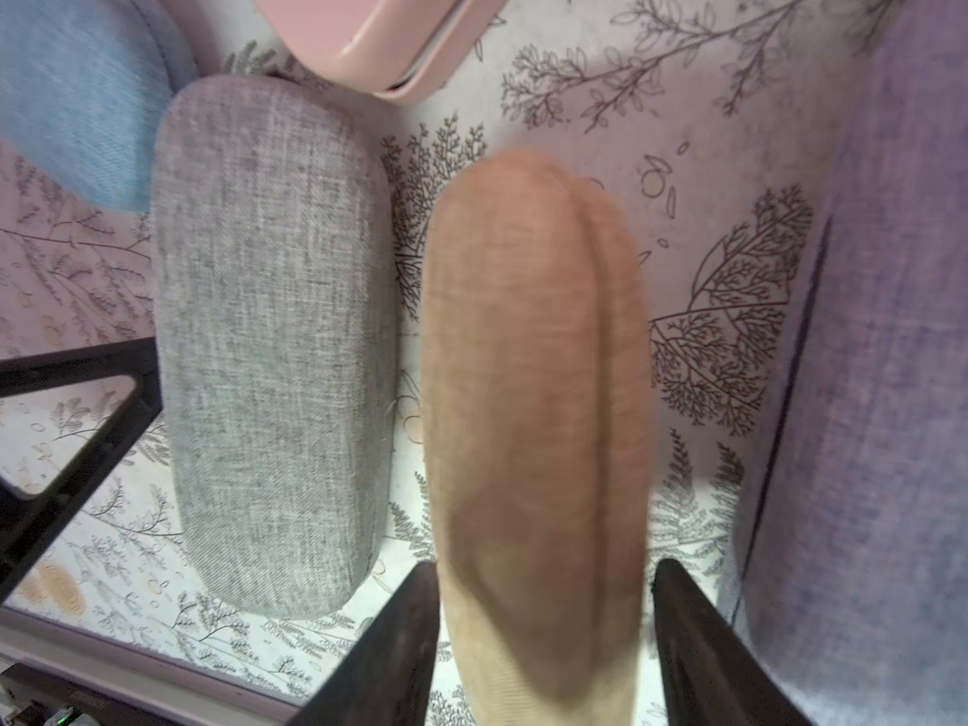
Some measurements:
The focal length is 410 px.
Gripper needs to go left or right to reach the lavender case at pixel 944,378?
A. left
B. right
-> B.
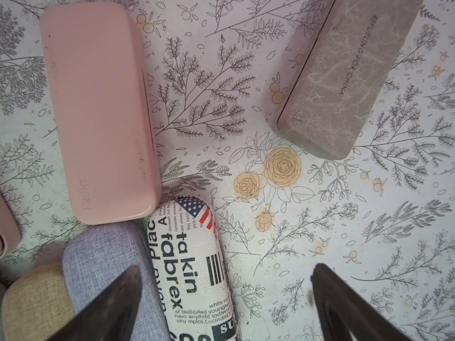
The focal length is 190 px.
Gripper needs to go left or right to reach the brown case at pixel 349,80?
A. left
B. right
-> B.
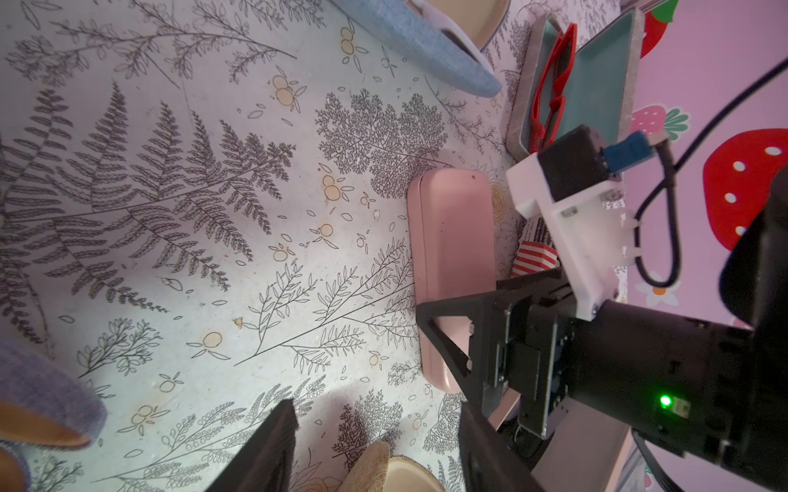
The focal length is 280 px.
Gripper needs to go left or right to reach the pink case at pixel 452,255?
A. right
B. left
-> A.
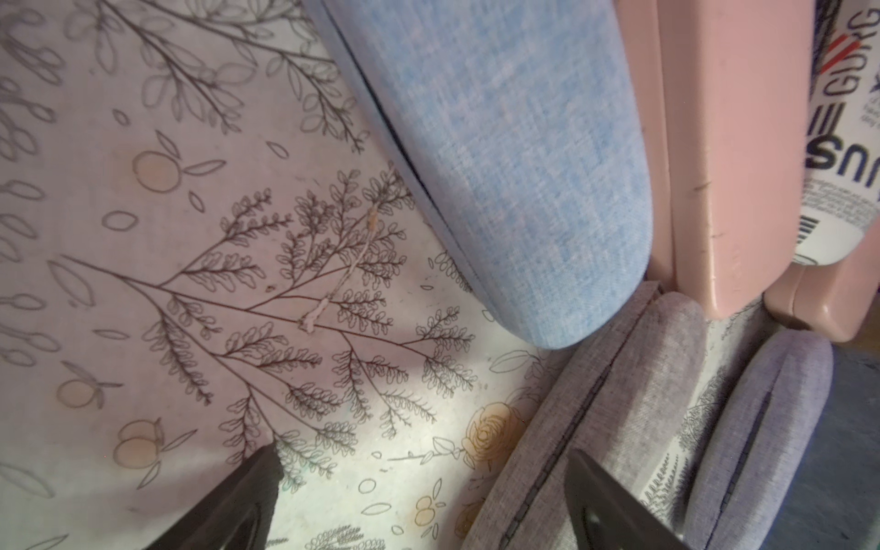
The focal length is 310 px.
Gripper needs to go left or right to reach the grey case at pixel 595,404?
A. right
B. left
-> A.
